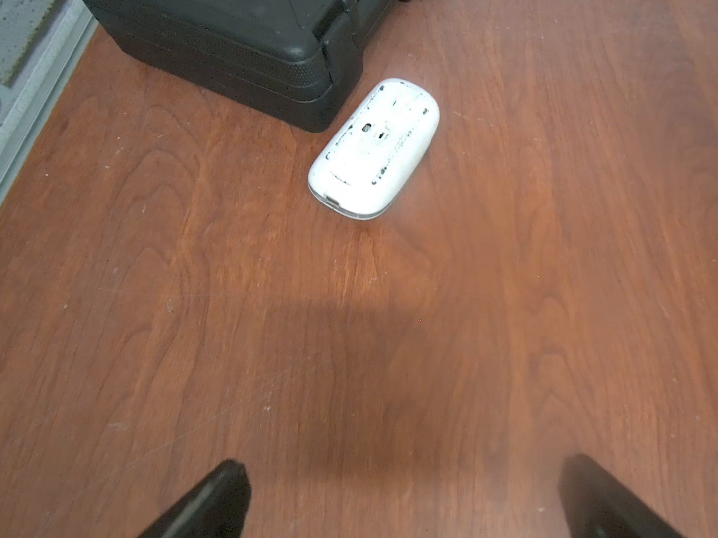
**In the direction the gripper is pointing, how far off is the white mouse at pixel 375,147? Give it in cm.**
About 16.7 cm

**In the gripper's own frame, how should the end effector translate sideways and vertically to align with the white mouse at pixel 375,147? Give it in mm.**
Left by 22 mm, up by 60 mm

